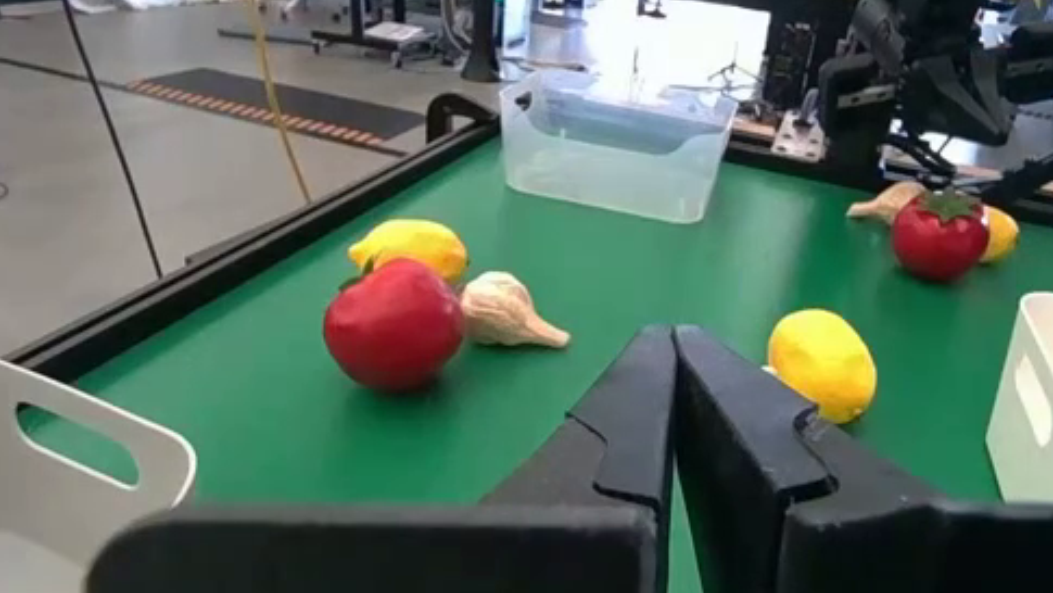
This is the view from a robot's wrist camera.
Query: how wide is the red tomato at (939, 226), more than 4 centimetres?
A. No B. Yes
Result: B
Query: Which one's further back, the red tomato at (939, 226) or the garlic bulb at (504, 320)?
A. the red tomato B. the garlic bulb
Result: A
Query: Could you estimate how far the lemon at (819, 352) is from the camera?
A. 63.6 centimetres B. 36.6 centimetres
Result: B
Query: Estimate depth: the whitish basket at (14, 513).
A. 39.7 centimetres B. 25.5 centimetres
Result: B
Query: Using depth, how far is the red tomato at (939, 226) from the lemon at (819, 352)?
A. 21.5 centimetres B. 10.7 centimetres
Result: A
